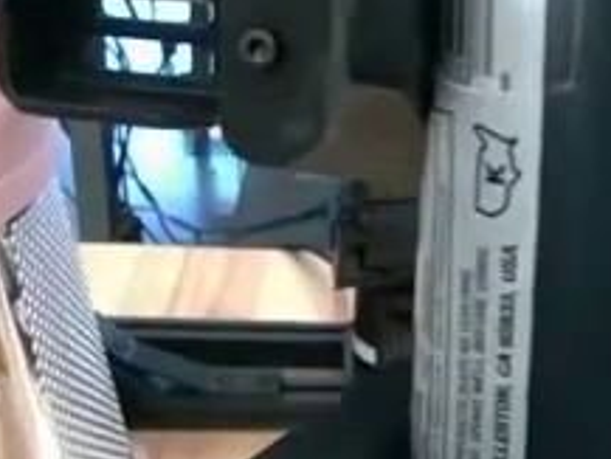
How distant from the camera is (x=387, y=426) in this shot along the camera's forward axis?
87 millimetres

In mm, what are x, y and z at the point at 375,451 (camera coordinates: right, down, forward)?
(6, 20, 82)

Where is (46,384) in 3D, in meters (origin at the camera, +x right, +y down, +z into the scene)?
(-0.092, 0.058, 0.367)

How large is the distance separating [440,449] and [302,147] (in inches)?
2.06

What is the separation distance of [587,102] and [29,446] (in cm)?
33.2

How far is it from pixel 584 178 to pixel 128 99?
0.098m

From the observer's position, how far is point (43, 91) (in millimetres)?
155

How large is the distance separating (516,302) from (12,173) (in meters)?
0.280

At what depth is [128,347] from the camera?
496mm

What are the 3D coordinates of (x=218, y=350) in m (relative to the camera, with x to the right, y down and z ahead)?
(-0.045, 0.068, 0.538)

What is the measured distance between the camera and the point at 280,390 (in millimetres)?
499

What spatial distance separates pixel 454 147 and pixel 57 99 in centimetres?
9.2

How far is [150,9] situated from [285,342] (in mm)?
392

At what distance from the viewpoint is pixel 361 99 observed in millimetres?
84

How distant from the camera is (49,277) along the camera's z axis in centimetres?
36.3

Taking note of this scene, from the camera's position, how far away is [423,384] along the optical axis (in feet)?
0.284

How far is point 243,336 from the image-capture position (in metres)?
0.540

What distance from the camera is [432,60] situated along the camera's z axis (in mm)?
80
